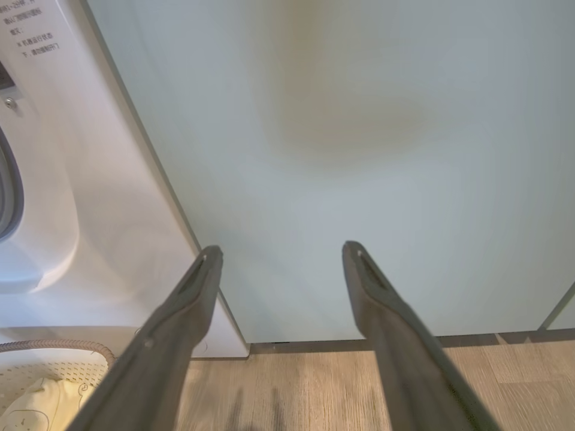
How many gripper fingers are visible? Two fingers
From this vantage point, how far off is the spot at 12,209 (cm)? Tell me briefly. 30.0 centimetres or so.
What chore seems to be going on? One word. Laundry
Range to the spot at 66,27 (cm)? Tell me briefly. 17.3 centimetres or so.
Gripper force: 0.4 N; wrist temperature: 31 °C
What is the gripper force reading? 0.4 N
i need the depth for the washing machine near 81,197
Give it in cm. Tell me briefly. It's 26.0 centimetres away.
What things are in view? A white washing machine, a basket with pale cloth in it, a pale blue-green panel, a wood-look floor and two gripper fingers.
